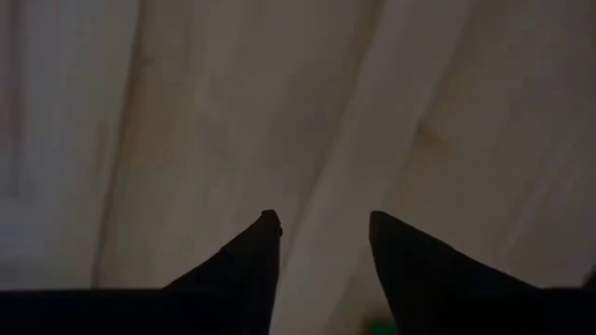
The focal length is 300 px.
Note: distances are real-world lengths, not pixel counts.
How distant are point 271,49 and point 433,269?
0.159 metres

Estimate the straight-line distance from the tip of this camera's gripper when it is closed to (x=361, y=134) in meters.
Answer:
0.098

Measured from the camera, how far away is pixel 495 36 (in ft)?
0.567

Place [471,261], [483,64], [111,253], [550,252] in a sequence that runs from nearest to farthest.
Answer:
1. [471,261]
2. [483,64]
3. [550,252]
4. [111,253]

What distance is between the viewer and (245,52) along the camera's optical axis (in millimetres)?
185

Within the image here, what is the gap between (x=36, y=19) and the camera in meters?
0.188

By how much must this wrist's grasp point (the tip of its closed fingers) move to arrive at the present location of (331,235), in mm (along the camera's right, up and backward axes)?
(12, -27, -104)

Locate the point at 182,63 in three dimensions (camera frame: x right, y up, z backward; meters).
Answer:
(-0.074, 0.067, -0.189)

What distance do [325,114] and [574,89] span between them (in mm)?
148

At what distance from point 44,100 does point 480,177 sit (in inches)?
11.60

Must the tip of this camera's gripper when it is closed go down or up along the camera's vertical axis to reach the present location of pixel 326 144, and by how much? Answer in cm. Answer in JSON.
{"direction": "up", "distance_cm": 3.6}

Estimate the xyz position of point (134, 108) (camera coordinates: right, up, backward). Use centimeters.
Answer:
(-11.0, 4.1, -19.8)

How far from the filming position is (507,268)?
211 mm

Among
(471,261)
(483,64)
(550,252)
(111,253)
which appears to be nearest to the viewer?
(471,261)

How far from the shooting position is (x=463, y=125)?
0.614 ft

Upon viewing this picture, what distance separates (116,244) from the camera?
0.743ft

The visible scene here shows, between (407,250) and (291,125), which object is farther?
(291,125)

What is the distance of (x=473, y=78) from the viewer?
180 mm

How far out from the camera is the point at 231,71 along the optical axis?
0.188 metres

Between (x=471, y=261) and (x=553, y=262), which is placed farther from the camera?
(x=553, y=262)

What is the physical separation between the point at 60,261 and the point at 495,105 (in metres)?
0.331

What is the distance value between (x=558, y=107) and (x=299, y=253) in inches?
7.45

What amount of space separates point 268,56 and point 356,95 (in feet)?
0.193

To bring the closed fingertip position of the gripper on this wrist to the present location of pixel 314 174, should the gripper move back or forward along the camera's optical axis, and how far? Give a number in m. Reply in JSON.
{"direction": "forward", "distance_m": 0.092}

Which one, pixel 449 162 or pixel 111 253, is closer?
pixel 449 162

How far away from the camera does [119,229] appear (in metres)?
0.223

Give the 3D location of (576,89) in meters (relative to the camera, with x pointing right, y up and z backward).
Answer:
(0.165, 0.048, -0.178)
